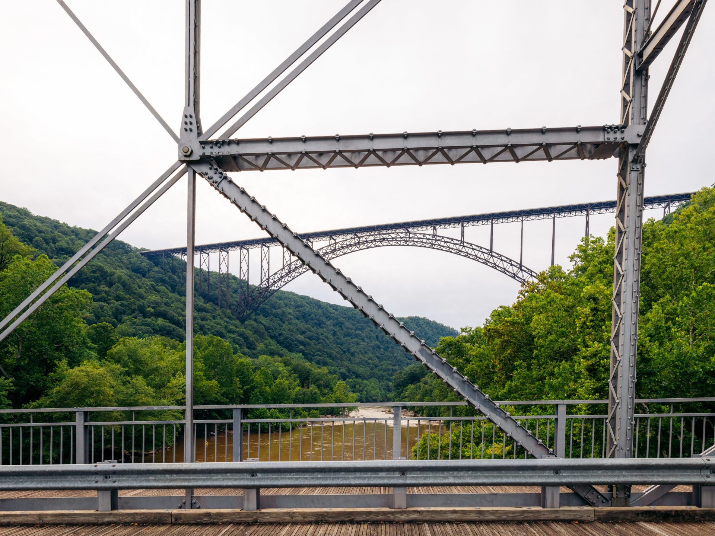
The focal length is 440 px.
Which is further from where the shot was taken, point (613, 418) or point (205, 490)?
point (205, 490)

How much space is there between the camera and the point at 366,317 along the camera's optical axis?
181 inches

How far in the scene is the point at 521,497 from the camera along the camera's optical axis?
4257mm

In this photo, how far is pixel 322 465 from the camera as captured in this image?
3.78m

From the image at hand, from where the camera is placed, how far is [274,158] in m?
4.54

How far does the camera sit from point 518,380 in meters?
23.3

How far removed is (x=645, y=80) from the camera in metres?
4.60

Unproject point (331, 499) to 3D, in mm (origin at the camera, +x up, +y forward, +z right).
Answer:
(-2172, 4129, -261)

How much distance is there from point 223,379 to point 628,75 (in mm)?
46964

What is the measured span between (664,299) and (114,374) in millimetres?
33367

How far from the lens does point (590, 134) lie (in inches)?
180

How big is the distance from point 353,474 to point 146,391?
1327 inches

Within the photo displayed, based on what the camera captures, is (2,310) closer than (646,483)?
No

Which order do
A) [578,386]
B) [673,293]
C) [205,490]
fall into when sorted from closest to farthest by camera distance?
[205,490]
[578,386]
[673,293]

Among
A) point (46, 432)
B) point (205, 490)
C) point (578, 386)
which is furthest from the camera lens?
point (46, 432)

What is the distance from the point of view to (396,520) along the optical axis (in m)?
3.93

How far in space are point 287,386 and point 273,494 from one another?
51643 mm

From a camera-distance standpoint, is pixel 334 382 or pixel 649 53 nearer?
pixel 649 53

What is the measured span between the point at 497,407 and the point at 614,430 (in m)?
1.23

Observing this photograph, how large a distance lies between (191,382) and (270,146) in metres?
2.53

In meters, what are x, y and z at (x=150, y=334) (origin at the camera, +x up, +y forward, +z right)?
(-8.25, 52.00, -25.69)

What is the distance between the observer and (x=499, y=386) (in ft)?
98.8

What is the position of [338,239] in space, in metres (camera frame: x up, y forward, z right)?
(3.52, 54.97, -2.59)
